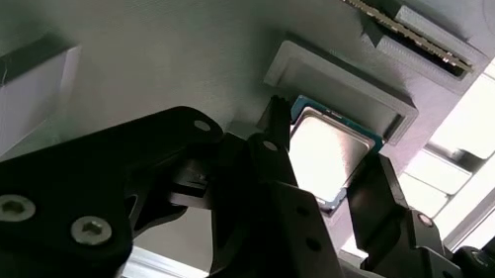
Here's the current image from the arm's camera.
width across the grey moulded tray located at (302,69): 0.017 meters
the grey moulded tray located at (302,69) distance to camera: 0.142 meters
